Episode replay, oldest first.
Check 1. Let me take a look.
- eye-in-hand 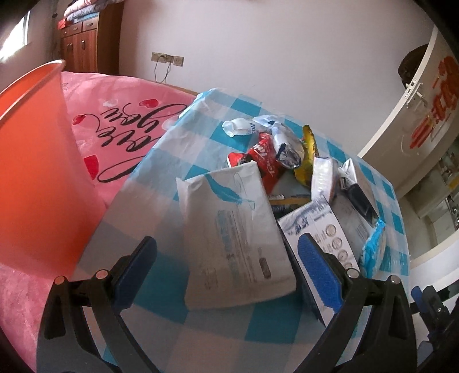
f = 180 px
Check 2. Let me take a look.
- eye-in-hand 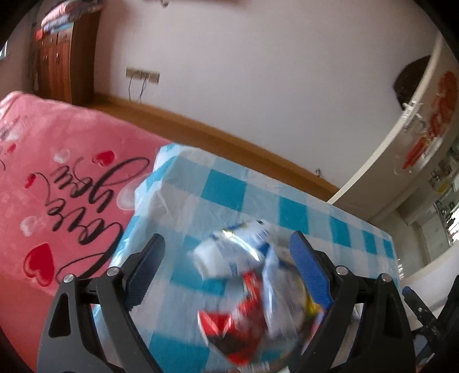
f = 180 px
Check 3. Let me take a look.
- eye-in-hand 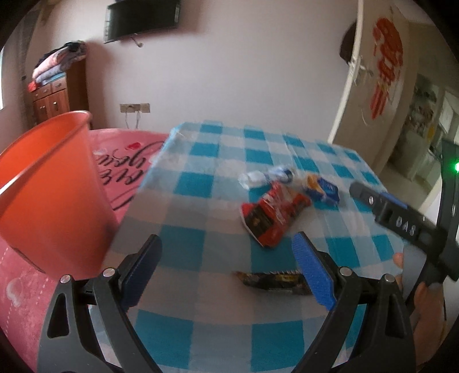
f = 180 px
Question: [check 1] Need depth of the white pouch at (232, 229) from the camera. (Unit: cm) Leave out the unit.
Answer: 15.5

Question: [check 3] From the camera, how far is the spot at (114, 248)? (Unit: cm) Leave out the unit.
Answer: 17.1

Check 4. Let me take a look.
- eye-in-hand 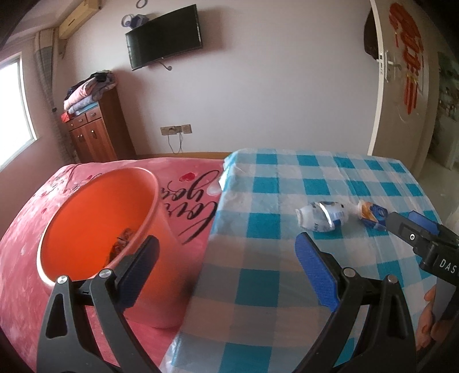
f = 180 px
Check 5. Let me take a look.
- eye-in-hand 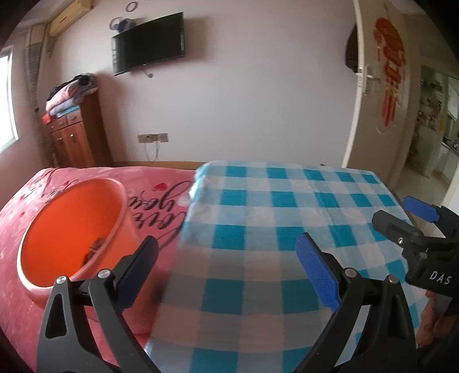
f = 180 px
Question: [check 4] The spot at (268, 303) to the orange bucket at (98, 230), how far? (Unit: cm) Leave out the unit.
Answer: 30.4

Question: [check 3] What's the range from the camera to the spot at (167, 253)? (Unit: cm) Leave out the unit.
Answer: 18.2

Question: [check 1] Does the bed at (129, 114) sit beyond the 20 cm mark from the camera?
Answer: Yep.

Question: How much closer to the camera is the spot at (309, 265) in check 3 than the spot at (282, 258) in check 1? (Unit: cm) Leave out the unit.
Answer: 5.8

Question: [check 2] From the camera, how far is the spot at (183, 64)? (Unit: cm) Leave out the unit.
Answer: 97.8

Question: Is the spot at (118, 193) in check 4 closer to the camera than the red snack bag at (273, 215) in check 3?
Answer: Nope.

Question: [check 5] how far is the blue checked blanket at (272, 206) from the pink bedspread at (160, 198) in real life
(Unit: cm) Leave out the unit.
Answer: 37.2

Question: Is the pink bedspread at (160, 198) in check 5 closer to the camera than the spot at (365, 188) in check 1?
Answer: Nope.

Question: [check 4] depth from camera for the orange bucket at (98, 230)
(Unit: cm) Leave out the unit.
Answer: 25.0

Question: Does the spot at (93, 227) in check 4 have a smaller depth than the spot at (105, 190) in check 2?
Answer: Yep.

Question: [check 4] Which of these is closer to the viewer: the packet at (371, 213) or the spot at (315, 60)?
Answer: packet at (371, 213)

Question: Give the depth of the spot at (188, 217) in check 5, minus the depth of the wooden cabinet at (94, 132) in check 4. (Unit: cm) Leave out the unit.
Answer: -110.7

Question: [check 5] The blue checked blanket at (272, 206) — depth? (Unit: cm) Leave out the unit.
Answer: 36.8

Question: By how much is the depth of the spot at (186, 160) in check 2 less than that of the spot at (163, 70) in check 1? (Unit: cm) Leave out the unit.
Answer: 100.8

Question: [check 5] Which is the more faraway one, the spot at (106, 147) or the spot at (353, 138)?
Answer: spot at (106, 147)

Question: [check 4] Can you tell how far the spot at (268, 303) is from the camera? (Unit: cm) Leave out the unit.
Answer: 18.9

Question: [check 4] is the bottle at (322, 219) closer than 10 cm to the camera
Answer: Nope.

